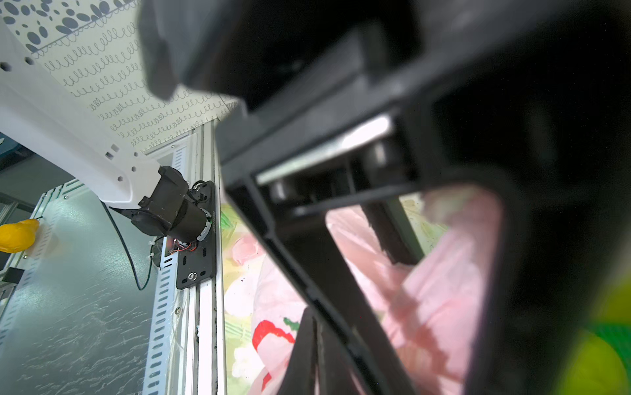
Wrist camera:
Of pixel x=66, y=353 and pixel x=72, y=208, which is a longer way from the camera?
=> Pixel x=72, y=208 is further.
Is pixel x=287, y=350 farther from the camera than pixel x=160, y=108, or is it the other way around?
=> Farther: pixel x=160, y=108
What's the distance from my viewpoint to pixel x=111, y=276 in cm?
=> Around 43.6 cm.
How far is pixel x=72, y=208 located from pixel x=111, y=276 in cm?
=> Roughly 31.0 cm in a straight line.
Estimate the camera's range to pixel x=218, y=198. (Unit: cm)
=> 45.9 cm.
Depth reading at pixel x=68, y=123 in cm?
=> Its depth is about 22.9 cm.
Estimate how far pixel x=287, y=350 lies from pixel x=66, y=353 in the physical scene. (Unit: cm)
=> About 45.5 cm, straight-line.
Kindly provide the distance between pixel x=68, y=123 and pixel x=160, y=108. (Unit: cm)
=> That's roughly 36.6 cm.
